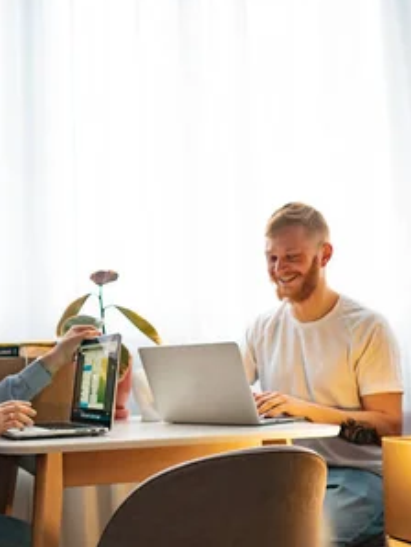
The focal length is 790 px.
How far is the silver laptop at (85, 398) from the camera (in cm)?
179.2
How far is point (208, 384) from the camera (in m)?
1.77
